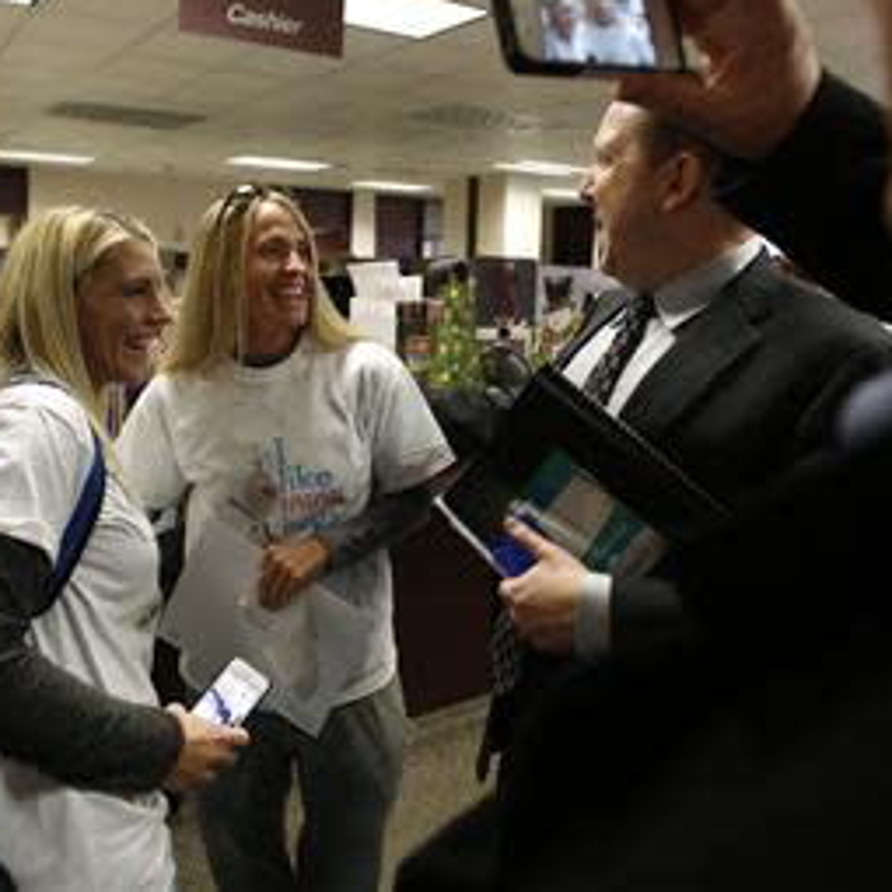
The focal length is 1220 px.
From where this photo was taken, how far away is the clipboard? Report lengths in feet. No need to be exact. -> 4
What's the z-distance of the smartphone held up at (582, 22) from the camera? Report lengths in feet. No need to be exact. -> 3
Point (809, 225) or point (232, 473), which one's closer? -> point (809, 225)
